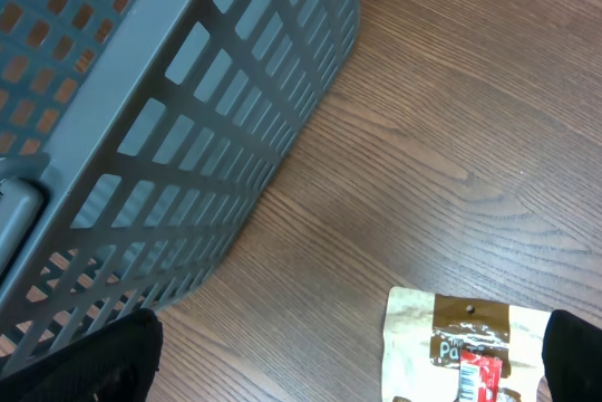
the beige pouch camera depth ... 34.1 centimetres
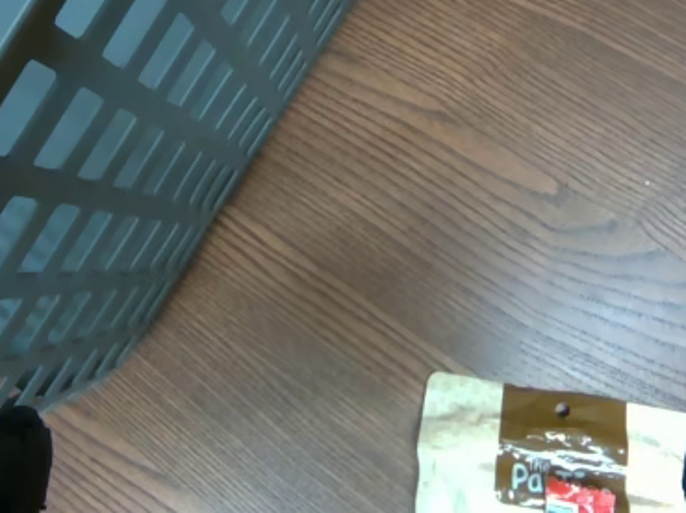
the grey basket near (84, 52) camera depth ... 15.9 centimetres
